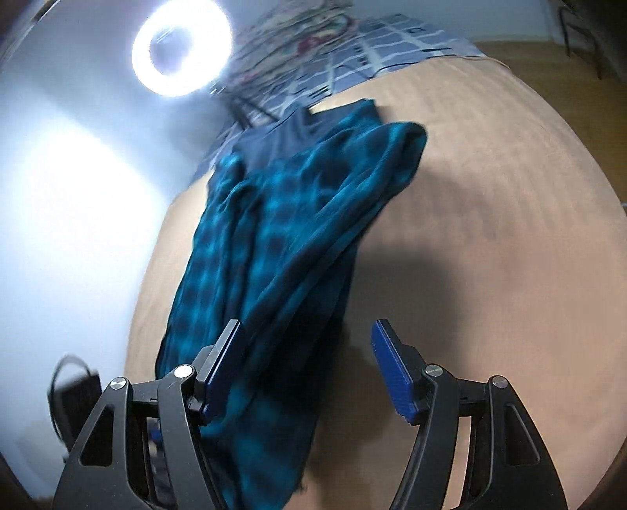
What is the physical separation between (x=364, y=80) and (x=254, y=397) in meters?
0.593

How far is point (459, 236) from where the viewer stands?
0.175m

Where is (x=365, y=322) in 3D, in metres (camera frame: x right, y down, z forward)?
(0.049, 0.052, 0.194)

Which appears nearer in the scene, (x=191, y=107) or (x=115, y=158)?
(x=115, y=158)

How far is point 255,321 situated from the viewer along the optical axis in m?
0.167

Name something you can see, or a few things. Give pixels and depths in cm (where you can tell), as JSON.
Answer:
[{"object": "ring light", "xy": [180, 51]}, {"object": "teal plaid garment", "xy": [282, 235], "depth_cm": 28.7}]

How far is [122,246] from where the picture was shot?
55.3cm

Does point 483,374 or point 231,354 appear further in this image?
point 483,374

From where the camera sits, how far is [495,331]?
129mm

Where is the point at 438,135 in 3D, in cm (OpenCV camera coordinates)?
(15.9, -15.1, 23.0)

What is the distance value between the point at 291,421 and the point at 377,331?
13.0 centimetres

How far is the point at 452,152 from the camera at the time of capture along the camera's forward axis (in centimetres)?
21.0

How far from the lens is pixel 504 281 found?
0.138 meters

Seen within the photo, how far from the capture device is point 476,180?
7.19 inches

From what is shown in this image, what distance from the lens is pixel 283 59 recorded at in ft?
2.461

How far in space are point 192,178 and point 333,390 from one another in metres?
0.858

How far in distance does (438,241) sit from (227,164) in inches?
15.43

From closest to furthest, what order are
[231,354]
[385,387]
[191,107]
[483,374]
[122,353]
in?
[231,354]
[483,374]
[385,387]
[122,353]
[191,107]
